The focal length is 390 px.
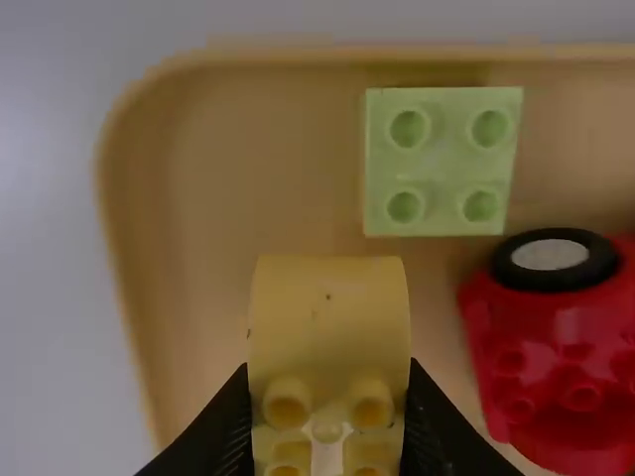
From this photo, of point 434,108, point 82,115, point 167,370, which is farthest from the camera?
point 167,370

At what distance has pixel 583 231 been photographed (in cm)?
10.5

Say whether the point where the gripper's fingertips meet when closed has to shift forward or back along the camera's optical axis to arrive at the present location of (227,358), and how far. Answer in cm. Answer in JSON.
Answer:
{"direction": "forward", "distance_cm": 3.2}

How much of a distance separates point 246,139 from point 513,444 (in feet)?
0.374

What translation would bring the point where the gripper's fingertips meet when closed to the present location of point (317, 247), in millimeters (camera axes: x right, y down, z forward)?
(-3, -33, 18)

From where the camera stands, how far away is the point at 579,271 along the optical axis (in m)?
0.094

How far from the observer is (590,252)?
0.321 ft

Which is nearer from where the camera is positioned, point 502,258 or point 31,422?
point 502,258

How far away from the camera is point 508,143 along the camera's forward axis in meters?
0.082

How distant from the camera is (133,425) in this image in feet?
0.452

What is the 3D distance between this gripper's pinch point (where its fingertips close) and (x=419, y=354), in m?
0.043

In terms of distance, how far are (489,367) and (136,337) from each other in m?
0.098

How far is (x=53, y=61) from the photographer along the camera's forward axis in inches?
3.79

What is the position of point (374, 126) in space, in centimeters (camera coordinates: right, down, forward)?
(1.0, -2.4, 8.1)

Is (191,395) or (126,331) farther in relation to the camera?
(191,395)

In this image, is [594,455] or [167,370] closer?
[594,455]

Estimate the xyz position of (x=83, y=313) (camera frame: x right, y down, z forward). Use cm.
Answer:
(-7.7, 2.3, 12.2)

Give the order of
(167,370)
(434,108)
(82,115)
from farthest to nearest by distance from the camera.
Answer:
1. (167,370)
2. (82,115)
3. (434,108)

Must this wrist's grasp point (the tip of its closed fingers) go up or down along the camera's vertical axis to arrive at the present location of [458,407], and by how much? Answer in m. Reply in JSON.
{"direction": "down", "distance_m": 0.023}

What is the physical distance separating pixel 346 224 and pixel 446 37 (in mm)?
54

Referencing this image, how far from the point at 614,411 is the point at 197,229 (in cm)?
12.3

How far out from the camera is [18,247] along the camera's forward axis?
0.114 meters

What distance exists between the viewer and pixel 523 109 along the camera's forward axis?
9.8 centimetres

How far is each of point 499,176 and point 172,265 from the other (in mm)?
91

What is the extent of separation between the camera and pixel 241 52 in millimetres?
90

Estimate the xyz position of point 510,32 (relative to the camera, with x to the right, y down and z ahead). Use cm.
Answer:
(4.5, -5.1, 9.4)

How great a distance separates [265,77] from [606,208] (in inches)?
3.93
